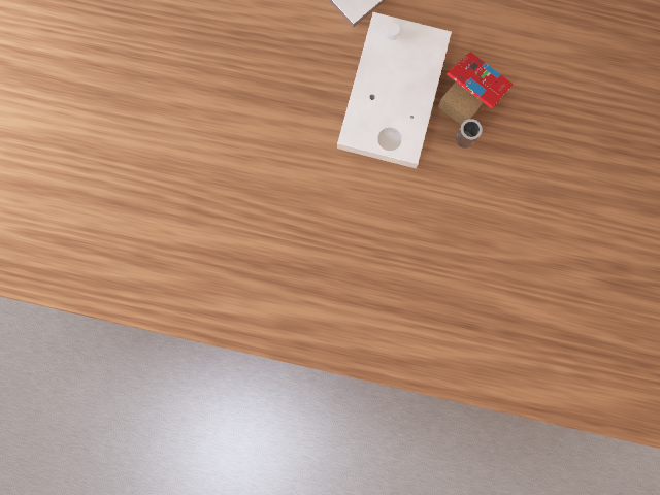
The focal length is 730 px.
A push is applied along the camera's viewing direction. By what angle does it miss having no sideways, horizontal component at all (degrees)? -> 8°.
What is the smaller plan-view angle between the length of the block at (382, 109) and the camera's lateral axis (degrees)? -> 75°.
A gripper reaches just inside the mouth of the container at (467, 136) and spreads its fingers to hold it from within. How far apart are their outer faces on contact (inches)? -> 0.9 inches.
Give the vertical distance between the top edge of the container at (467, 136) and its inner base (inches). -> 1.7 inches.
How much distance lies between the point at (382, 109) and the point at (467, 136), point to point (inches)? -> 5.1 inches.
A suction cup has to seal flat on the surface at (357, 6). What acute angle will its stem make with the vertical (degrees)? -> 0°.
